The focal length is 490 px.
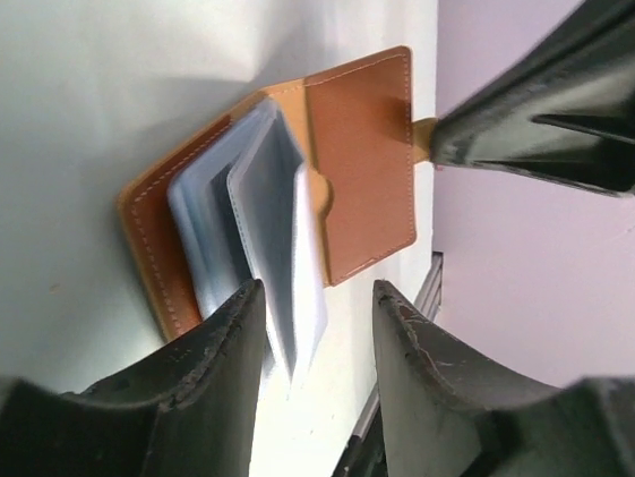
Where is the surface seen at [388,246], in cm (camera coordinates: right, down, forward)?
(3.6, 0.4, 24.7)

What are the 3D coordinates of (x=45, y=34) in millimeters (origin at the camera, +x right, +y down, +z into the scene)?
(-57, -43, 102)

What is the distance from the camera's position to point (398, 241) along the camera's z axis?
0.249 m

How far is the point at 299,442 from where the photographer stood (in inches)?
10.06

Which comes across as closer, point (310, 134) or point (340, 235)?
point (310, 134)

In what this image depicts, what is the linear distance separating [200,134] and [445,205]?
21.87 inches

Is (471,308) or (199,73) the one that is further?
(471,308)

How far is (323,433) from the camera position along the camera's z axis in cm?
29.0

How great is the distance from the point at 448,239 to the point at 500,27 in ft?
0.908

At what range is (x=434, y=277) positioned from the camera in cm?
64.1

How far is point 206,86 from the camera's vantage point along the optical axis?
0.155 metres

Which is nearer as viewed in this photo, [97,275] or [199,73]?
[97,275]

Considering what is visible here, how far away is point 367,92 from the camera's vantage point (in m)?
0.204

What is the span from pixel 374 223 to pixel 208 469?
0.173 m

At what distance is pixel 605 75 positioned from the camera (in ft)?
0.513

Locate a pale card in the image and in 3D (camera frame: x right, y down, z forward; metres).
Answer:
(307, 256), at (-0.004, 0.006, 0.176)

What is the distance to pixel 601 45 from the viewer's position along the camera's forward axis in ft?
0.512

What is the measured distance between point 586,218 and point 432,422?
2.054ft
